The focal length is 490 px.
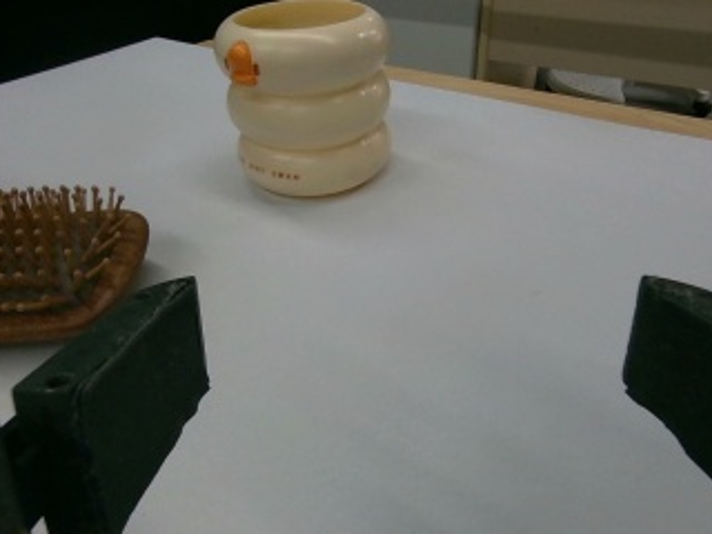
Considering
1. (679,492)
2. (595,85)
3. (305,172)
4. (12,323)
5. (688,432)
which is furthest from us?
(595,85)

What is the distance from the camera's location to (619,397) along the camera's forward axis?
180 mm

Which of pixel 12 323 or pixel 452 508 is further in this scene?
pixel 12 323

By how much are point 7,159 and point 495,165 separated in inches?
14.58

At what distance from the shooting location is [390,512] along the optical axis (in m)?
0.154

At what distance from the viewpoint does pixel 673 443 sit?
0.164 m

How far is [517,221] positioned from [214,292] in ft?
0.559

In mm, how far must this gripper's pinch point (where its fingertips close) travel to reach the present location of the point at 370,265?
141

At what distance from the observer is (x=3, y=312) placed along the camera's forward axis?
21.2cm

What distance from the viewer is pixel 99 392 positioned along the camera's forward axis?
0.064m

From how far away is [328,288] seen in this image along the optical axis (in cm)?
24.1

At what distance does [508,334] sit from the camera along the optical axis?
8.21 inches

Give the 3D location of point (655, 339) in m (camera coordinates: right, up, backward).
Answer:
(0.055, -0.013, -0.086)

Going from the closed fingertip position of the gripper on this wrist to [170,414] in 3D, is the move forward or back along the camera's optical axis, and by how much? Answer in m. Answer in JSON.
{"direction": "back", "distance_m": 0.032}

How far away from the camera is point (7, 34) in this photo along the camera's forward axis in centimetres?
122.0

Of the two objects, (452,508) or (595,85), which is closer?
(452,508)

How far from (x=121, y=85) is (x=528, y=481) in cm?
52.8

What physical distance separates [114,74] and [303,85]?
15.14 inches

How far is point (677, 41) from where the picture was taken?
1.146m

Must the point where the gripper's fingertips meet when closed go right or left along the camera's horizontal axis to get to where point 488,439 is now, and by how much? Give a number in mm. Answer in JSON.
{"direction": "right", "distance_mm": 35}

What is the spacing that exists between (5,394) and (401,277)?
0.584 feet

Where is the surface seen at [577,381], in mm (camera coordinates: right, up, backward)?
(87, -45, -187)

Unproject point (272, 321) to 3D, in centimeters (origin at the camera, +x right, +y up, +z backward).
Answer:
(-3.8, -2.5, -22.5)

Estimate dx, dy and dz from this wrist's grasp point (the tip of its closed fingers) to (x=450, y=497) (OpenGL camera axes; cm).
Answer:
(1.8, -6.9, -4.5)

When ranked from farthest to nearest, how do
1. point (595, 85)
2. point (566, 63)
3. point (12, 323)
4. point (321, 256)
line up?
point (595, 85)
point (566, 63)
point (321, 256)
point (12, 323)

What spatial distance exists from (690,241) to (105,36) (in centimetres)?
159.4
